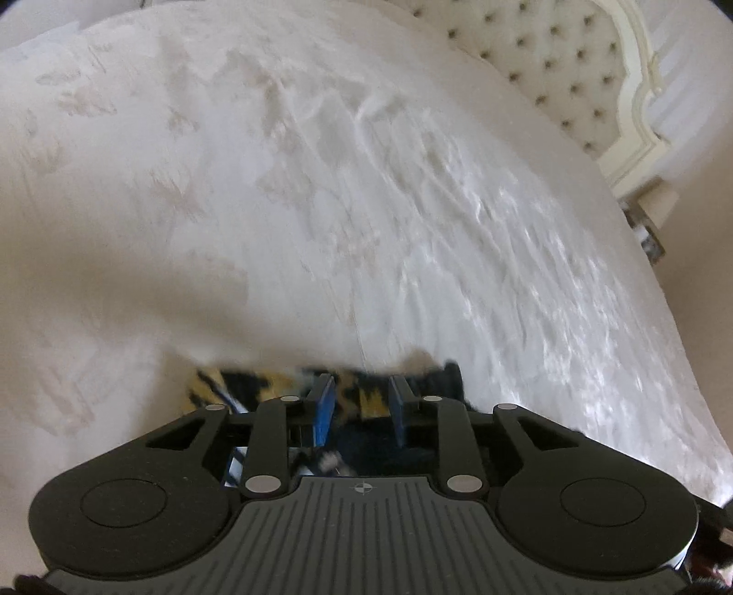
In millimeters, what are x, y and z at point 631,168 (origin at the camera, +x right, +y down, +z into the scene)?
(1126, -568, 1014)

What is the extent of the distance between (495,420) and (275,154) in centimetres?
26.7

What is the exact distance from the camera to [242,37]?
1.238 ft

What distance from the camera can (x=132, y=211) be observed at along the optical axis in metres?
0.175

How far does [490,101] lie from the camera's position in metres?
0.749

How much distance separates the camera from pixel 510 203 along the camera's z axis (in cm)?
47.2

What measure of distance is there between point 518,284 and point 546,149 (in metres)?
0.680

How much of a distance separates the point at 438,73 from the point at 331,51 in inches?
13.47

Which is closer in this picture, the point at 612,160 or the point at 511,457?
the point at 511,457

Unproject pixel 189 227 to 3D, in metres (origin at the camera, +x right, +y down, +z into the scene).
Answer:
(-0.110, -0.048, 0.193)

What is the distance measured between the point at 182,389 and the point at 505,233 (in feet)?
1.296

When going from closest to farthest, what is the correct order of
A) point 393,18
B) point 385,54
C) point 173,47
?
point 173,47, point 385,54, point 393,18

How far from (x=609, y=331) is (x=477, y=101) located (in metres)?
0.617

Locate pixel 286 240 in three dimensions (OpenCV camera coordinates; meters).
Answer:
(-0.052, -0.043, 0.226)

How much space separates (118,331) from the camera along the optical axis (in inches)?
5.63

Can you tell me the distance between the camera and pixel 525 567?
1.48 inches

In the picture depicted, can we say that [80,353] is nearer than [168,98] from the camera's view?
Yes

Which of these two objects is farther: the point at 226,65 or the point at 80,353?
the point at 226,65

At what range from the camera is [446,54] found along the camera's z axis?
0.822 meters

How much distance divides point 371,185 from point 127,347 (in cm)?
24.9

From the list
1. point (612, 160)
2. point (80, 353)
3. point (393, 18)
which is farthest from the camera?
point (612, 160)

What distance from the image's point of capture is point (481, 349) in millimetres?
268

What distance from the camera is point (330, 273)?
230 millimetres
